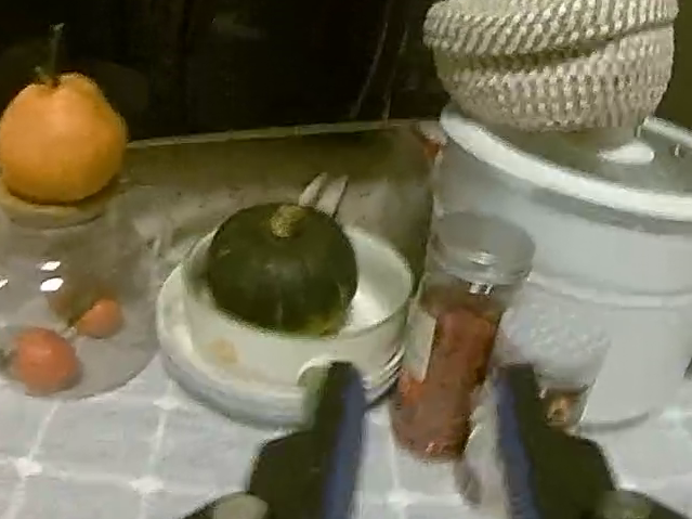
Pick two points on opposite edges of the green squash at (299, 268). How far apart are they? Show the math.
True size ≈ 9.5 cm
Opposite edges: (205, 258), (356, 275)
Size in the image = √((356 - 205)² + (275 - 258)²) = 152 px
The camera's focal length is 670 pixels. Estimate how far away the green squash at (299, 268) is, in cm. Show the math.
Depth = focal length · true size / size in the image = 670 · 9.5 / 152 = 41.9 cm
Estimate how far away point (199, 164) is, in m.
0.513
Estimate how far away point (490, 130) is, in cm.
41.7
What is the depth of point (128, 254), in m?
0.395
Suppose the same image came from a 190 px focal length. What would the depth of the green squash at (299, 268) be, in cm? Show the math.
Depth = focal length · true size / size in the image = 190 · 9.5 / 152 = 11.9 cm
